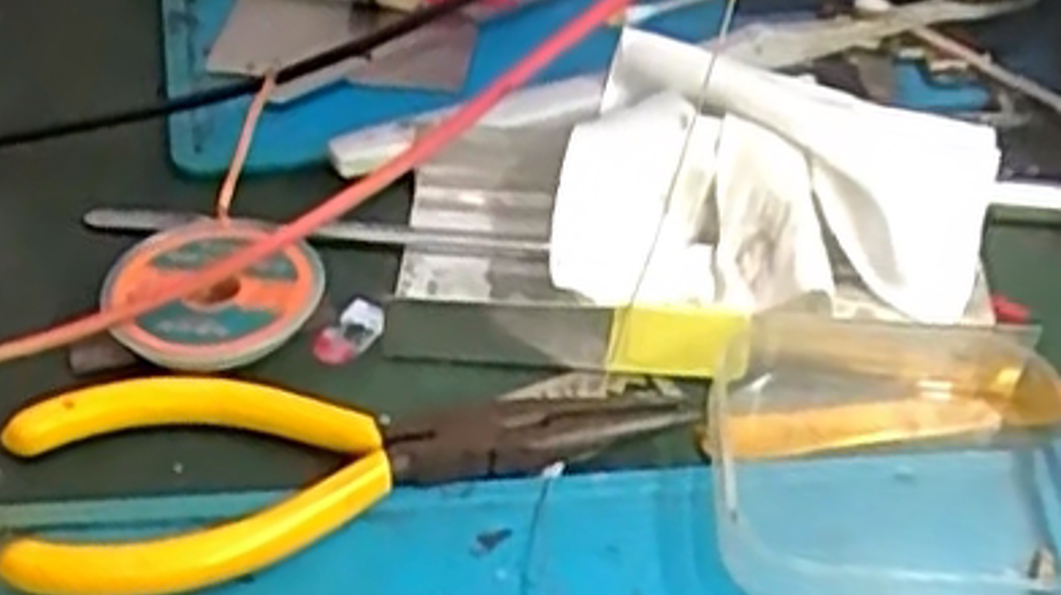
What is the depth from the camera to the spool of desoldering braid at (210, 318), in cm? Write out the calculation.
Opposite edges: (99, 293), (324, 293)
Physical span parallel to the image plane: about 4.7 cm
Span in pixels = 324 - 99 = 225 px
Focal length: about 1530 px
Depth = focal length * physical span / span in pixels = 1530 * 4.7 / 225 = 32.0 cm
